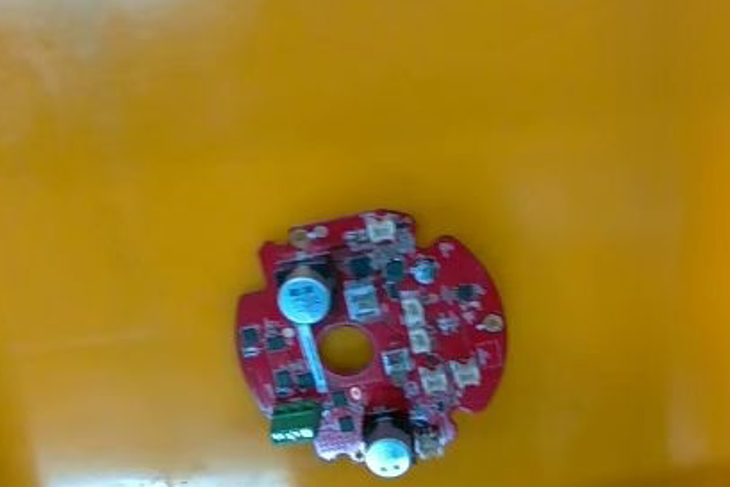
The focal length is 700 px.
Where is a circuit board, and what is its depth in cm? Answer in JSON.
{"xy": [434, 334], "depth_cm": 23.3}
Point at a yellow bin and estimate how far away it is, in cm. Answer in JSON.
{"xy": [140, 33], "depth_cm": 20.2}
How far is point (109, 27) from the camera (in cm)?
20.1
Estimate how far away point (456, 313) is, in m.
0.23
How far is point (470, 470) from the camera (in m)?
0.27
